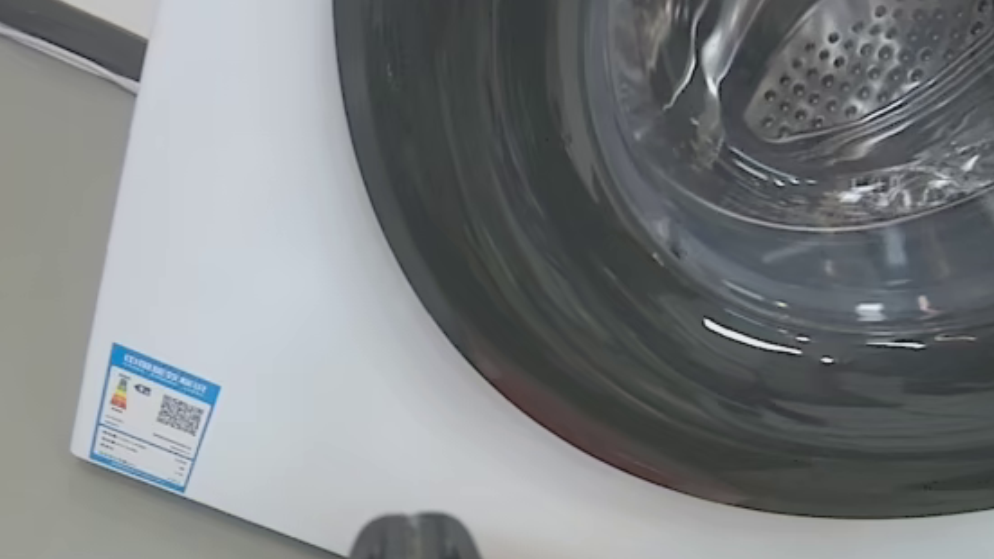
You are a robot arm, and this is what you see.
<question>How far back from the lens is the white appliance near 289,403, in centimetres? No need to be exact.</question>
<answer>54</answer>
<question>How far back from the lens is the blue-edged label, in centimetres? No need to be exact.</question>
<answer>57</answer>
<question>For the log: distance between the blue-edged label near 152,421 and the white appliance near 289,403, in centimetres? No need to be exact.</question>
<answer>10</answer>
<question>Would the blue-edged label go between two walls 5 centimetres apart? Reply YES or NO.</question>
<answer>NO</answer>
